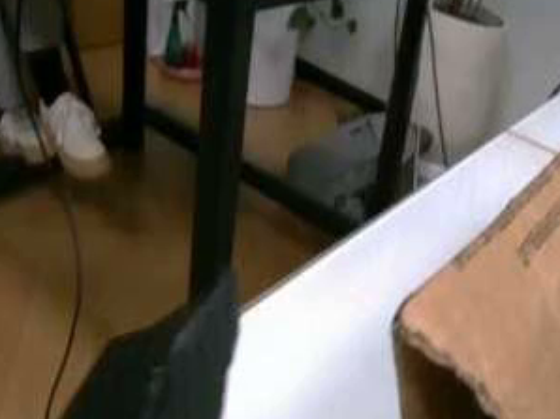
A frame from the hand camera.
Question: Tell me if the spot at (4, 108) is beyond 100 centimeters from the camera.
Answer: yes

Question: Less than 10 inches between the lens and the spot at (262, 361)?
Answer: yes

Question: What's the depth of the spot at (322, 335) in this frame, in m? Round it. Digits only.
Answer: 0.23

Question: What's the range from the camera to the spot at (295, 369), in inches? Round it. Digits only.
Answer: 8

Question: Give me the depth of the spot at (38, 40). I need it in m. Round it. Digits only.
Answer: 1.60

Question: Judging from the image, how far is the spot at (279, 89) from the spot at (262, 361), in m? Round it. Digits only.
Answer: 2.50

